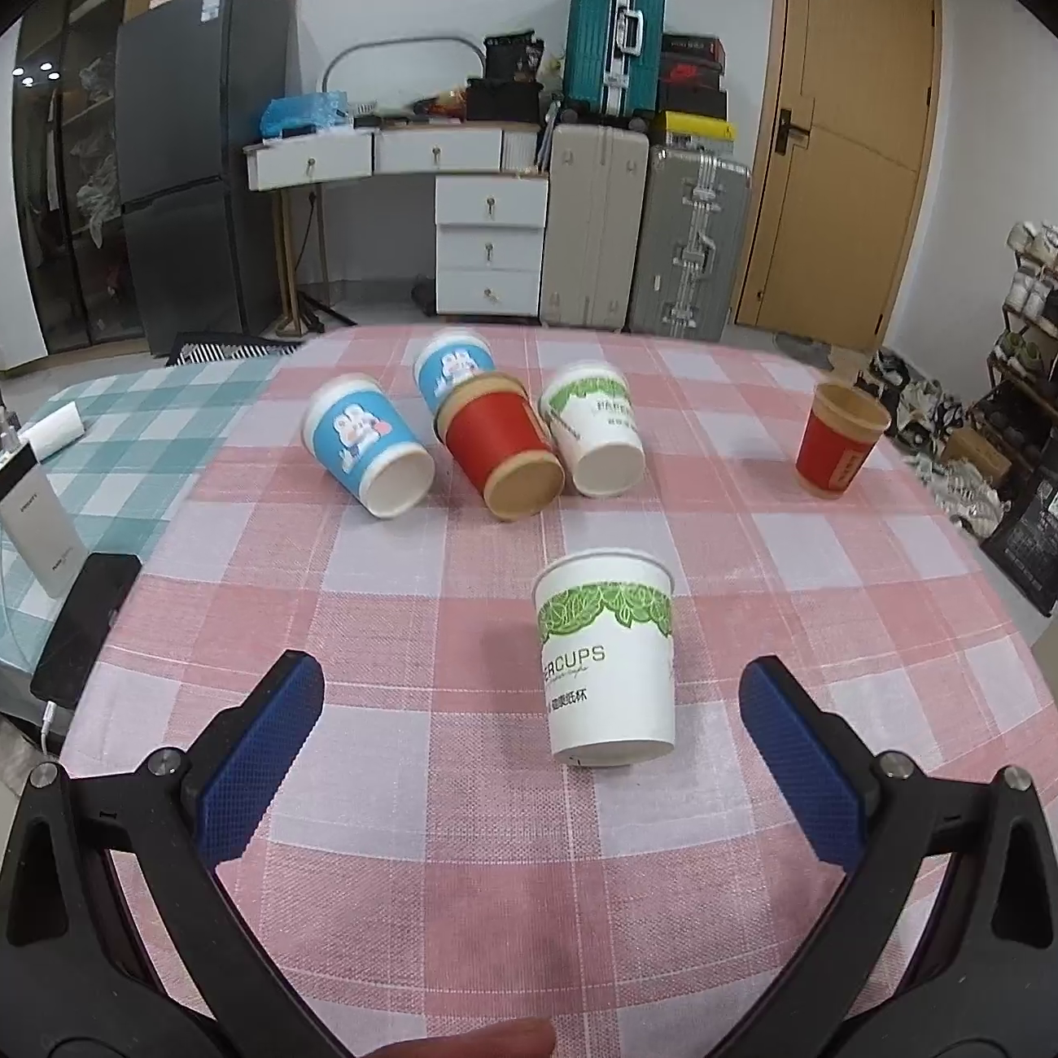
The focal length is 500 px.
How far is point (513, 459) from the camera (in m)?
0.313
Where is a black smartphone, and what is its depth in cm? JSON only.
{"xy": [116, 578], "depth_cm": 36.0}
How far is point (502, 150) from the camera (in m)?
1.291
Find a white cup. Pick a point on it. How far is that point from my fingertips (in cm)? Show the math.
Where the fingertips would meet: pixel (530, 643), depth ≈ 13.1 cm
White cup: pixel (605, 601), depth ≈ 21.3 cm
Ahead = object depth − fingertip depth = 21.3 − 13.1 = 8.2 cm
Right of the fingertips ≈ 3.2 cm
Down from the fingertips ≈ 0.3 cm
Distance = √(ahead² + right² + down²) = √(8.2² + 3.2² + 0.3²) = 8.8 cm
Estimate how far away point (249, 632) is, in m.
0.257
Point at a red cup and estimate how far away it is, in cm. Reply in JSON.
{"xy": [844, 424], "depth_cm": 34.3}
